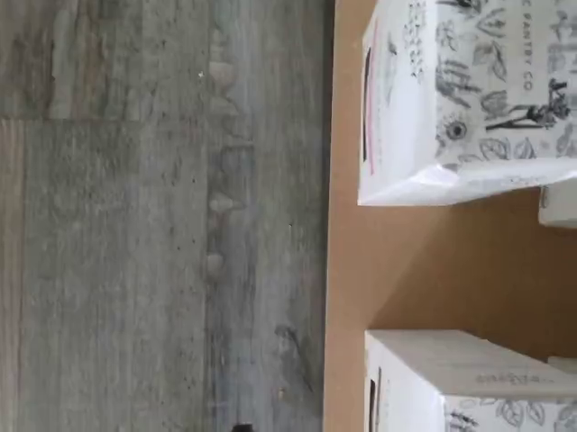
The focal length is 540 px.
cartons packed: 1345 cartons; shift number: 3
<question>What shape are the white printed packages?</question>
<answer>Rectangular boxes</answer>
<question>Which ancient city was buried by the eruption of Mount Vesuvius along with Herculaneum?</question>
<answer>Pompeii</answer>
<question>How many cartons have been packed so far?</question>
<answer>1345 cartons</answer>
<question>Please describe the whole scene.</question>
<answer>The view looks down on a grey wood-look floor on the left and a brown cardboard surface on the right. White boxes printed with dark plant drawings sit on the cardboard, and some are cut off by the edge of the picture.</answer>
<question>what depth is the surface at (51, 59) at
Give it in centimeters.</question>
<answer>43.9 centimetres</answer>
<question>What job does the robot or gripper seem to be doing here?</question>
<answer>Probably picking or packing small boxes</answer>
